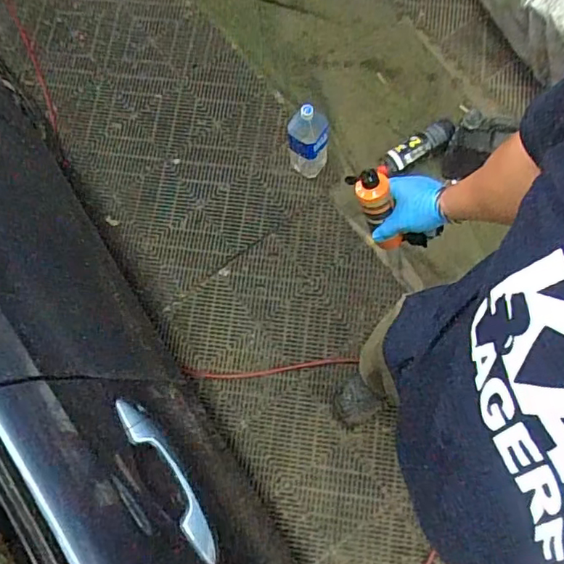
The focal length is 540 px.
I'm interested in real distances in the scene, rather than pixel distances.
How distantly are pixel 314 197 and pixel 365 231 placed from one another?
0.191 metres

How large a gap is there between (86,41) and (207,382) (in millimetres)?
1288

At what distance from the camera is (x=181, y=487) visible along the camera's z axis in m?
0.740

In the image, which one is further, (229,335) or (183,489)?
(229,335)

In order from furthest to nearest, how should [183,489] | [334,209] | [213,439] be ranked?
[334,209]
[213,439]
[183,489]

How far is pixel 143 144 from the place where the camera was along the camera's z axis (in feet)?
5.902

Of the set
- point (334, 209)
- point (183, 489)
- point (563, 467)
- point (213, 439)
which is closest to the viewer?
point (563, 467)

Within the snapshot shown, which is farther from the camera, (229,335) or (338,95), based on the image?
(338,95)

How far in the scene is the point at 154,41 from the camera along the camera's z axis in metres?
1.823

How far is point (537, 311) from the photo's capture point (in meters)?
0.310

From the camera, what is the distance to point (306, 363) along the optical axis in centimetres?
158.4

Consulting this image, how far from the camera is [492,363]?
1.156ft

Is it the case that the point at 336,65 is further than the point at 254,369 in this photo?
Yes

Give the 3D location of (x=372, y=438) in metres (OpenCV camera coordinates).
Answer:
(0.249, 0.429, 1.512)

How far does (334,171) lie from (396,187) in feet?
2.919

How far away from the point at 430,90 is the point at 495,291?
161.4 centimetres

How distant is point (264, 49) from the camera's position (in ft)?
6.018

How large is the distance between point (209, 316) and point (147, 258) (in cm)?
26.9

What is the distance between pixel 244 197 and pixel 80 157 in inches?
21.21

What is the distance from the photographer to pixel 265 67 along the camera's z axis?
1814 millimetres

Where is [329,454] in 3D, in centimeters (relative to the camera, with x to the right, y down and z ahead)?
(12.9, 47.7, 151.5)

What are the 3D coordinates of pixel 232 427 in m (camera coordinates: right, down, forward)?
(-0.140, 0.410, 1.533)

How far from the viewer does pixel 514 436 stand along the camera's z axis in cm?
33.9
